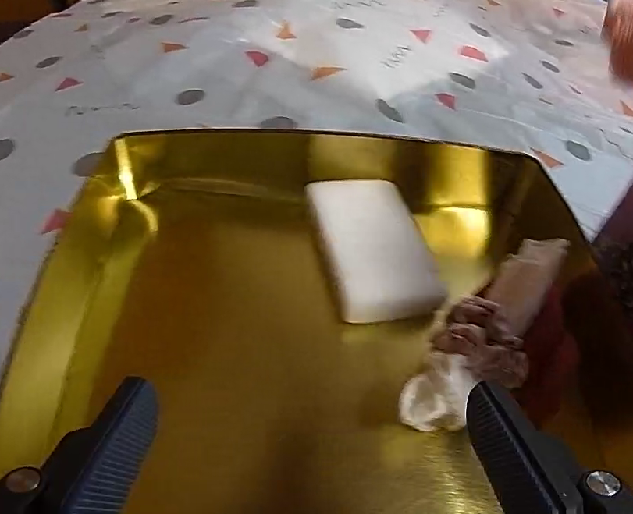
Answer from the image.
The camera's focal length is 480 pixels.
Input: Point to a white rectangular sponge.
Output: (377, 253)
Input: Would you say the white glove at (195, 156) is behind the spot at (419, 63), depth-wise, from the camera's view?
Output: not found
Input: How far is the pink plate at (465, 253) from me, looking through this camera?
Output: not in view
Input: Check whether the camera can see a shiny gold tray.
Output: yes
